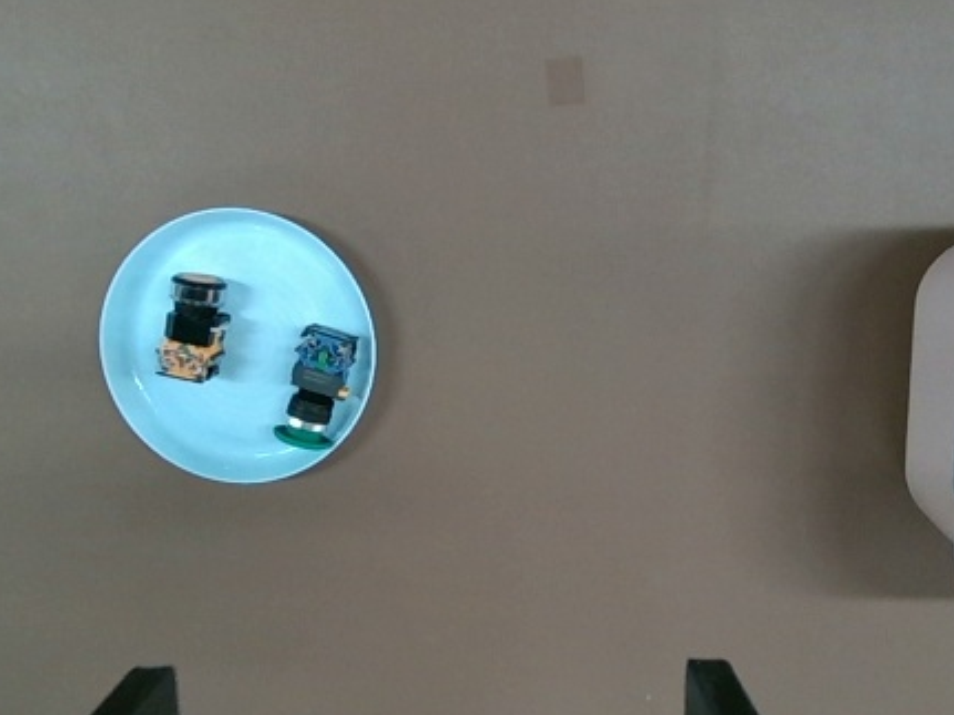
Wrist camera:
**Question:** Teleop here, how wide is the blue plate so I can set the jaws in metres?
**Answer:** 0.184

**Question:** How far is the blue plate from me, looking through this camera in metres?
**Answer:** 0.593

